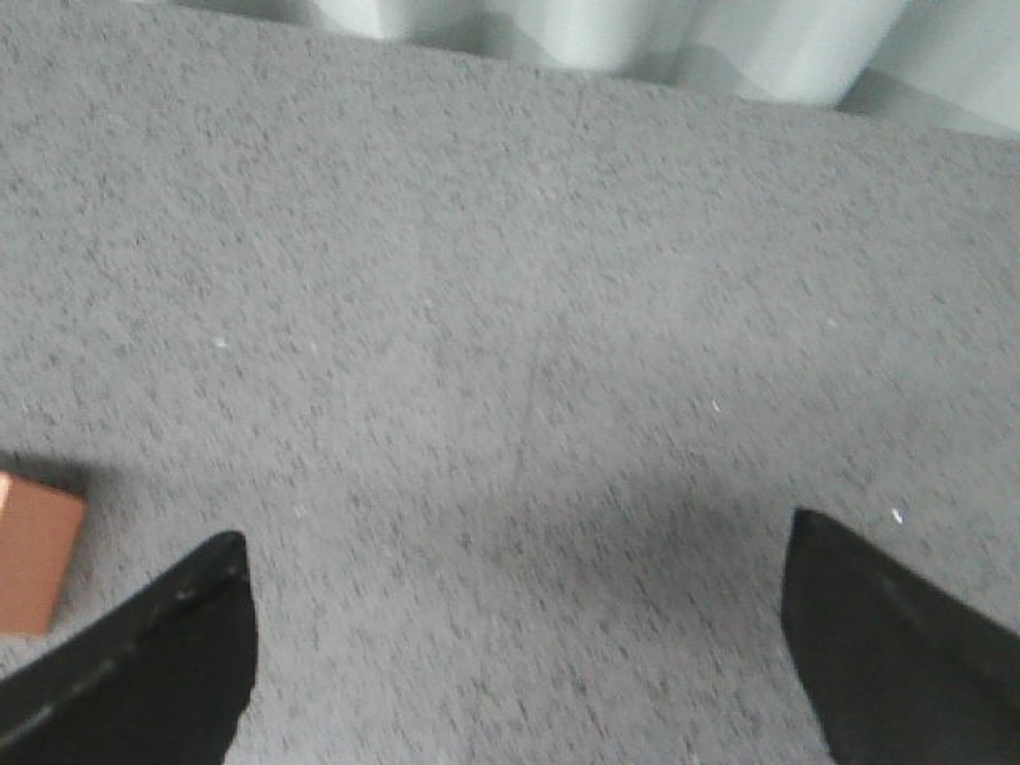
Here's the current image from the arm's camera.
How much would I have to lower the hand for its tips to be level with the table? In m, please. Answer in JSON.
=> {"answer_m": 0.242}
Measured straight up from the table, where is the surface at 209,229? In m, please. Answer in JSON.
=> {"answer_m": 0.000}
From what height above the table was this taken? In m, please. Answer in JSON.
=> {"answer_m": 0.362}
